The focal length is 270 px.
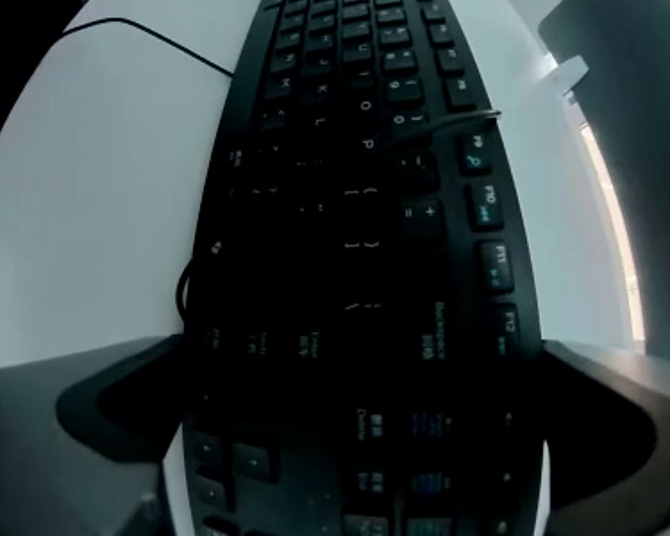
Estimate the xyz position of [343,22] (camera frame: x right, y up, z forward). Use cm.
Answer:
(0.2, 13.8, 11.4)

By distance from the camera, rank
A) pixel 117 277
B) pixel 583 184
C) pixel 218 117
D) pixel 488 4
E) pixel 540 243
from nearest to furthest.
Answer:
pixel 117 277, pixel 218 117, pixel 540 243, pixel 583 184, pixel 488 4

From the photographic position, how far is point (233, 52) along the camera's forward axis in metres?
0.14

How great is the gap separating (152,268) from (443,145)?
0.14m

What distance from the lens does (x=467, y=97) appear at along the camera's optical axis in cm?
9.7

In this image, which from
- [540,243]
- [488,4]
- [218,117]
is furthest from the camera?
[488,4]

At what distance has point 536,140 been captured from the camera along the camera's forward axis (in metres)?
0.22

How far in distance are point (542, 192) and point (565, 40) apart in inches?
12.41

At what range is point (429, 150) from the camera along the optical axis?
3.91 inches

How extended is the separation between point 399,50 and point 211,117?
0.353 ft

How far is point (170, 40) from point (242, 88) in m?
0.08

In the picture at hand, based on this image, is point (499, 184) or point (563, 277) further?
point (563, 277)

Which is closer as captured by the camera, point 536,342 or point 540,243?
point 536,342

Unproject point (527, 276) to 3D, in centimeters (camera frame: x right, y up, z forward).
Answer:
(7.2, -0.6, 8.8)

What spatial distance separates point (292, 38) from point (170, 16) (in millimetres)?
106

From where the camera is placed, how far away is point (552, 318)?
179 mm

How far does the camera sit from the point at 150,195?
11.6 cm

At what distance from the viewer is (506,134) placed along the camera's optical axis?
0.20m

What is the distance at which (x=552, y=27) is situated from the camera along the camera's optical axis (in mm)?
242

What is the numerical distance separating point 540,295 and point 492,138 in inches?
5.79

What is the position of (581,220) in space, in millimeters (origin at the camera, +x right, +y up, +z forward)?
(260, 39, 217)

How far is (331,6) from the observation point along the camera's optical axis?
115 mm

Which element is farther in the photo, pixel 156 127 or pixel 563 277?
pixel 563 277
